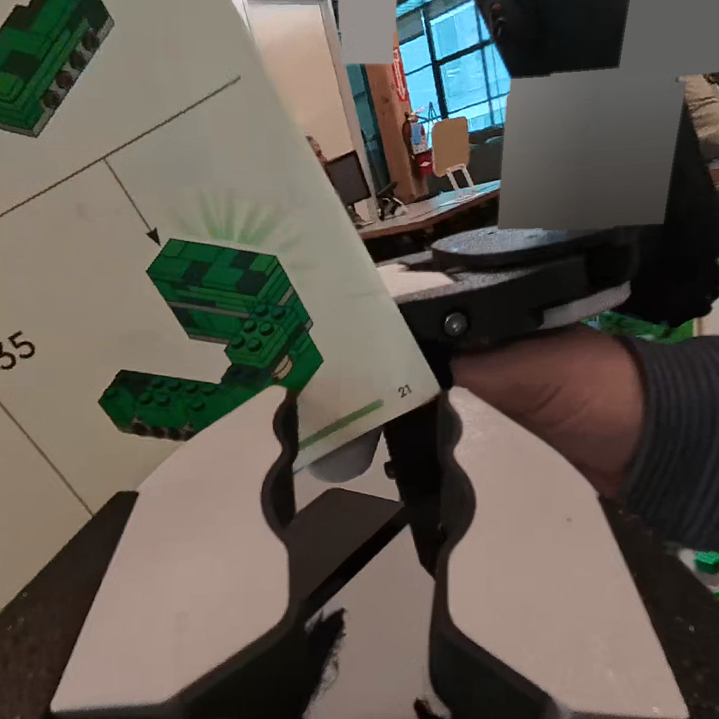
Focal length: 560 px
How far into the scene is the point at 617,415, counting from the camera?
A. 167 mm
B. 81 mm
A.
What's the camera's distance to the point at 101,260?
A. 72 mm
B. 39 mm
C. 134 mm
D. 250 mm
C.
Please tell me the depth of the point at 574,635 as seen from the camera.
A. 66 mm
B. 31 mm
A.
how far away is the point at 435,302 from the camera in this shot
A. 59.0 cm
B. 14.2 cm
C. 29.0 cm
B.
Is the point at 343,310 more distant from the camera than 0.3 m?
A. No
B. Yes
A.
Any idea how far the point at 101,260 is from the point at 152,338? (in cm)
2.1 cm.
